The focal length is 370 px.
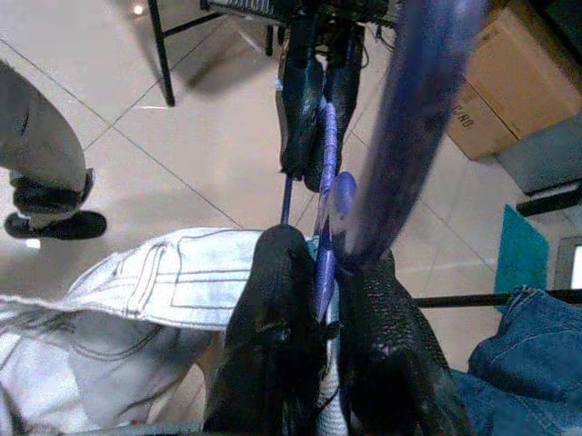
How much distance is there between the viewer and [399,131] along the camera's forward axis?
5.7 cm

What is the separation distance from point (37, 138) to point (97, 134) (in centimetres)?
52.8

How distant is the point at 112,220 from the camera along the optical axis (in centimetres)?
79.1

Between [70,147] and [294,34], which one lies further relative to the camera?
[70,147]

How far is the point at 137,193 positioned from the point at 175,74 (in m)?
0.34

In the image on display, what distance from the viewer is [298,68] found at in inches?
5.22

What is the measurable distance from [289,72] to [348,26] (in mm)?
35

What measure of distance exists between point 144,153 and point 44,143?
1.698ft

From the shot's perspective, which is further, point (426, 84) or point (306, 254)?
point (306, 254)

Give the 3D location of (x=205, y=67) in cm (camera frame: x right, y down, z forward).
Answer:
(-22.5, -38.9, 98.7)

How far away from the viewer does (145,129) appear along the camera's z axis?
0.88 meters

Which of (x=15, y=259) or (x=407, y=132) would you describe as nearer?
(x=407, y=132)

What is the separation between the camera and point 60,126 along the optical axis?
0.39 m

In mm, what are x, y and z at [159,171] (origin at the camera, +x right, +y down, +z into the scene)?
(-303, -97, 864)

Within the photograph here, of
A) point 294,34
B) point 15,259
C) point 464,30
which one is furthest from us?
point 15,259

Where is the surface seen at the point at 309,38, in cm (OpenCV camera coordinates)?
(0.8, -6.4, 13.5)

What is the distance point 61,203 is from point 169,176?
406 millimetres

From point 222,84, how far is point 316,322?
1.01m

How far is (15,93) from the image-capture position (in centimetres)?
30.2

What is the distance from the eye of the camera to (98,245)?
2.512 feet

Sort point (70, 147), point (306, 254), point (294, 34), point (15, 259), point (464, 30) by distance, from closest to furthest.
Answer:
point (464, 30) < point (306, 254) < point (294, 34) < point (70, 147) < point (15, 259)

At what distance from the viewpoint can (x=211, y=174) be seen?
918mm

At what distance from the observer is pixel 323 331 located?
0.07 m
